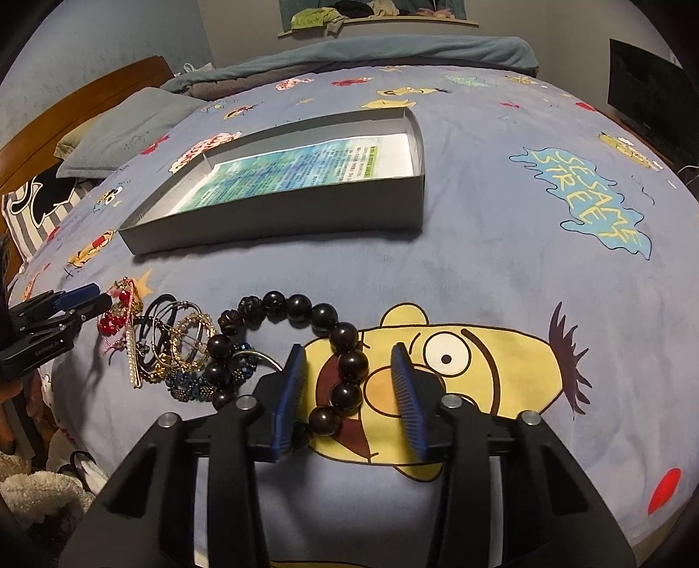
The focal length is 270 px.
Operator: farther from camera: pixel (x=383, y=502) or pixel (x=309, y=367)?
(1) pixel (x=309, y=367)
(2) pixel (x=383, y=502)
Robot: (1)
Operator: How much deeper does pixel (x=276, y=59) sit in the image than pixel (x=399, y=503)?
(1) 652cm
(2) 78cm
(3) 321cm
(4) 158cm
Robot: (2)
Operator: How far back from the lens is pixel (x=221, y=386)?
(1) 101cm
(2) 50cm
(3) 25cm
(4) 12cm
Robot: (4)
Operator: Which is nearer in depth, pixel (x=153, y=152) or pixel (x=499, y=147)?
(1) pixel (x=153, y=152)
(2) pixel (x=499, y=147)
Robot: (2)
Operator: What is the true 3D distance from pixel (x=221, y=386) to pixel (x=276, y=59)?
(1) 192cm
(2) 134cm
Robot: (2)
